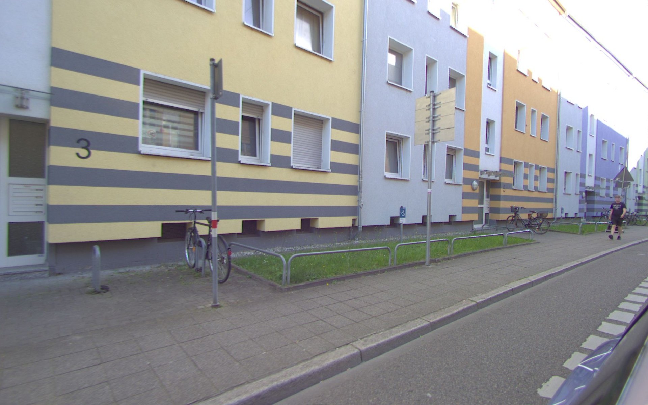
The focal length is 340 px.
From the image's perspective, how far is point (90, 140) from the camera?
17.0ft

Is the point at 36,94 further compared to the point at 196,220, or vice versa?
the point at 196,220

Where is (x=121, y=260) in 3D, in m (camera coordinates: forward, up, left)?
(5.68, -1.00, 3.36)

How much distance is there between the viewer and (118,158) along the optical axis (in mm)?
5498

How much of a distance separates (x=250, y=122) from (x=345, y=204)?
10.6 feet

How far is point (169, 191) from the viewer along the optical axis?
6.04 m

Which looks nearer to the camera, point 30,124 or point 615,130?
point 30,124

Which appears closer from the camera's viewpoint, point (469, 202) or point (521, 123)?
point (469, 202)

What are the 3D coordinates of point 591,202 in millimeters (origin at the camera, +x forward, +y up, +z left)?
(24260, -259, -19686)

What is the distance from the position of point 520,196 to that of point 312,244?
1286 cm

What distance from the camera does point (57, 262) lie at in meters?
5.07

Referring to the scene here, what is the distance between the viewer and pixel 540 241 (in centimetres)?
1134

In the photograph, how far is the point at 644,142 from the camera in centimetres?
3106

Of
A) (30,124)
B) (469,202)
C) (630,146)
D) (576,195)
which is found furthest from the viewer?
(630,146)

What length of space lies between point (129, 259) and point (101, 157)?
1.71 m

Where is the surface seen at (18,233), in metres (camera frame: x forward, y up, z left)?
(4.99, -0.50, 4.48)

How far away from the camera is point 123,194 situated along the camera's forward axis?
5.55m

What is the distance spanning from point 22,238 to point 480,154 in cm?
1424

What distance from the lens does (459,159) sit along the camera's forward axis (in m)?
13.2

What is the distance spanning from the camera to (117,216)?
5.49m

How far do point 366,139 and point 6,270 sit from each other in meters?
7.94

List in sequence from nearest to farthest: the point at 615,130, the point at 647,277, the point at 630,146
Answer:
the point at 647,277
the point at 615,130
the point at 630,146

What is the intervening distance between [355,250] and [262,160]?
2.87 m
